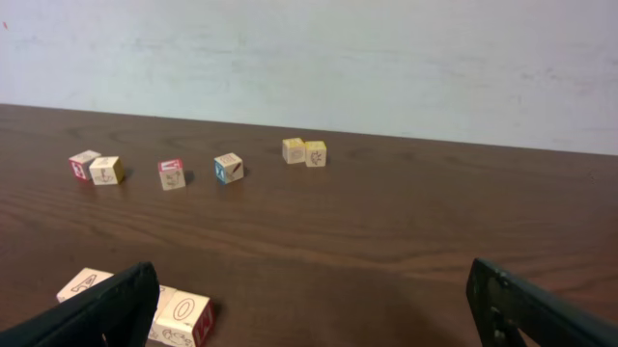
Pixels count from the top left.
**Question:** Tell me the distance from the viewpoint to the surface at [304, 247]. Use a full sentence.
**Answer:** The camera sees the surface at [304, 247] at a depth of 33.7 cm.

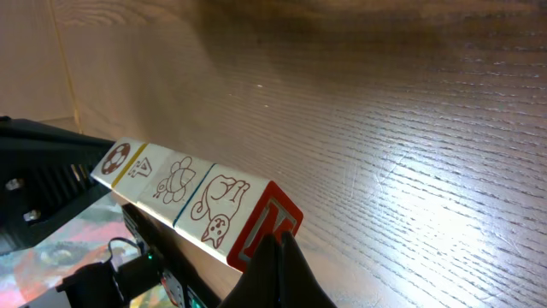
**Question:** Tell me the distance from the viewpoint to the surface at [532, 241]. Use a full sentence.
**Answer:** The camera sees the surface at [532, 241] at a depth of 12.7 cm.

